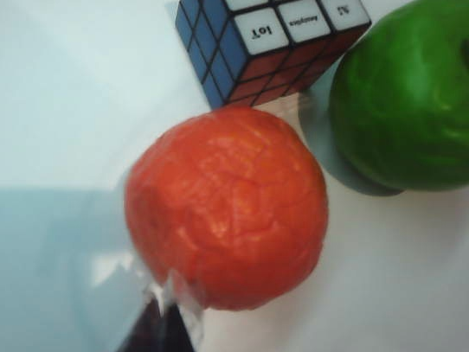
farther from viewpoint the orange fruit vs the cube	cube
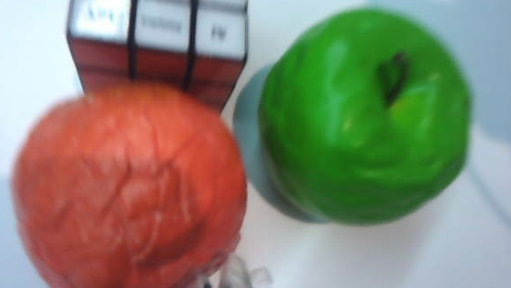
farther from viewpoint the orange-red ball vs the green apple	green apple
